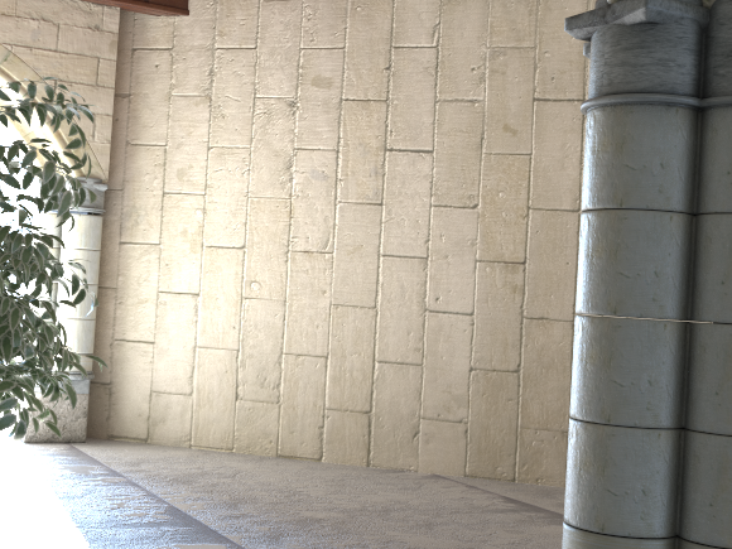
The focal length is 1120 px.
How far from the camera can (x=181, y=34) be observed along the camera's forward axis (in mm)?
7665

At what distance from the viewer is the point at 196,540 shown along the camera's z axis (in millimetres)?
4741

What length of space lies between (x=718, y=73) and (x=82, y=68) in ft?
19.0

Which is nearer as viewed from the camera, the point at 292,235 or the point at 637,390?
the point at 637,390

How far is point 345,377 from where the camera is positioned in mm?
7238

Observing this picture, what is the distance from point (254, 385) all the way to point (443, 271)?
1479 millimetres

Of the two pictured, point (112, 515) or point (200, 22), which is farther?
point (200, 22)

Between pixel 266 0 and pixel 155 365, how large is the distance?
2.58 metres

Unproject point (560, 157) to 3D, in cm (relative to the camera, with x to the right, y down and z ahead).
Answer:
(121, -73, 691)

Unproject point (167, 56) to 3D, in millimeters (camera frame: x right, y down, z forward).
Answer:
(-1368, -1502, 7689)

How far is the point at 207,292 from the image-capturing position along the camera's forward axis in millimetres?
7533

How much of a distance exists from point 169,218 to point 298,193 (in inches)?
37.0

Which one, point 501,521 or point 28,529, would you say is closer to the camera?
point 28,529

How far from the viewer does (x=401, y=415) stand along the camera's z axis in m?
7.12

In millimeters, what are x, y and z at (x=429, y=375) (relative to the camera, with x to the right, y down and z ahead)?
(404, 640, 7085)

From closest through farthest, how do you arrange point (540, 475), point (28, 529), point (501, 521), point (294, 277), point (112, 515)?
point (28, 529) → point (112, 515) → point (501, 521) → point (540, 475) → point (294, 277)

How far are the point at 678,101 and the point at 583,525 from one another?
0.93 m

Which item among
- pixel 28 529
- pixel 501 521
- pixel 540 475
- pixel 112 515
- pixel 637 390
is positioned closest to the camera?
pixel 637 390

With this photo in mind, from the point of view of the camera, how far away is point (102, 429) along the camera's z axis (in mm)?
7706

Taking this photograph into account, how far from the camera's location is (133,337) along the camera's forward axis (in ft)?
25.2

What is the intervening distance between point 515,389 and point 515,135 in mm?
1582

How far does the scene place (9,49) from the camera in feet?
23.7

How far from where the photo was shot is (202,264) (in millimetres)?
7552
